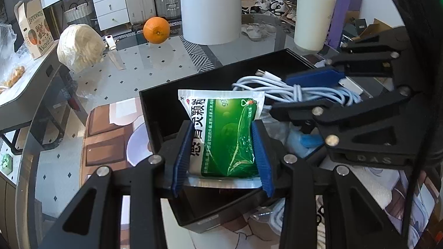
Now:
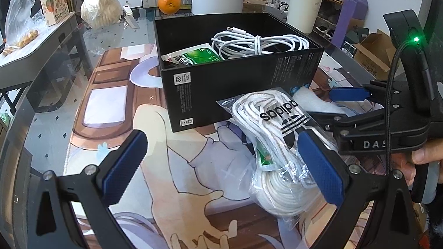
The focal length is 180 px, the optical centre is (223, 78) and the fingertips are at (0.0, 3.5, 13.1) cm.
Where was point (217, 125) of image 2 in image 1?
[247, 215]
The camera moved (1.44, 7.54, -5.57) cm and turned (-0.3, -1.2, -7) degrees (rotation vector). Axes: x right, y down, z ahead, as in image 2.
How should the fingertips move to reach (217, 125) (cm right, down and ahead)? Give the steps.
Same point in image 1: (247, 215)
Lens distortion: too large to triangulate
Depth ≈ 18.0 cm
Right of the camera = (x − centre x) × depth / focal length = (217 − 223) × 18.0 / 180 = -0.6 cm
Down from the camera = (y − centre y) × depth / focal length = (125 − 78) × 18.0 / 180 = 4.7 cm
Offset = (right, down, depth) − fingertips = (-0.6, 4.7, 18.0) − (0.0, 3.5, 13.1) = (-0.6, 1.2, 4.9) cm
Between the fingers? no
